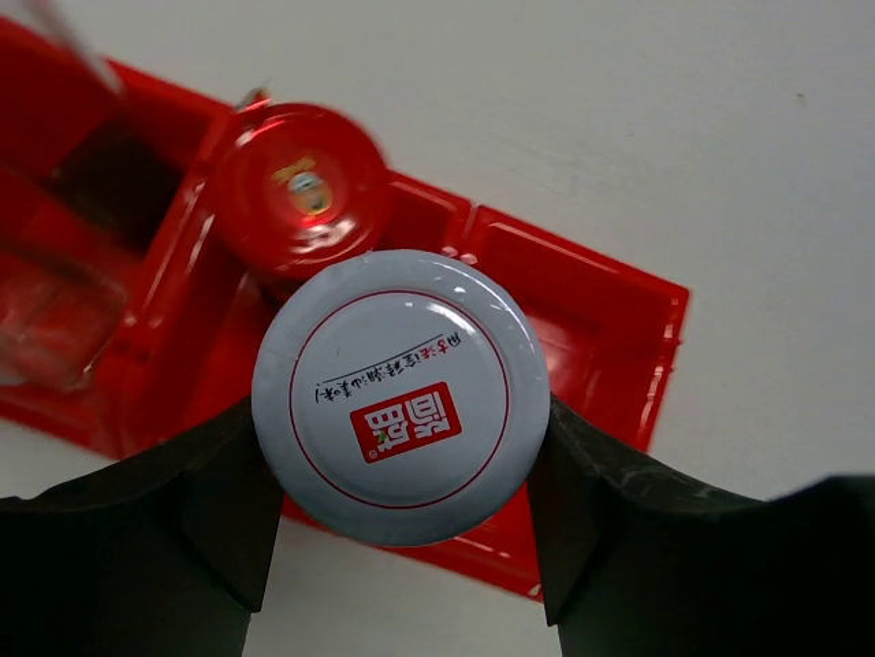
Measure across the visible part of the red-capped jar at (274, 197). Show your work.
Actual size ≈ 6.4 cm
Opposite edges: (218, 228), (374, 143)
Size in the image = √((374 - 218)² + (228 - 143)²) = 178 px
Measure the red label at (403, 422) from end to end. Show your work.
Actual size ≈ 2.1 cm
Opposite edges: (358, 438), (454, 406)
Size in the image = √((454 - 358)² + (438 - 406)²) = 101 px
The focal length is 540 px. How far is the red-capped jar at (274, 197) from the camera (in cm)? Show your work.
Distance from the camera = focal length × actual size / size in the image = 540 × 6.4 / 178 = 19.4 cm
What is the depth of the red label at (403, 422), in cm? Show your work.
Distance from the camera = focal length × actual size / size in the image = 540 × 2.1 / 101 = 11.2 cm
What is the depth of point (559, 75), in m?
0.364
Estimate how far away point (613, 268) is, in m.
0.268
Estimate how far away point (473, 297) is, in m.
0.111
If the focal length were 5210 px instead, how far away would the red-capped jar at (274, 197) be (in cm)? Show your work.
Distance from the camera = focal length × actual size / size in the image = 5210 × 6.4 / 178 = 187.3 cm
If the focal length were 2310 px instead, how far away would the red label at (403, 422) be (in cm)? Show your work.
Distance from the camera = focal length × actual size / size in the image = 2310 × 2.1 / 101 = 48.0 cm
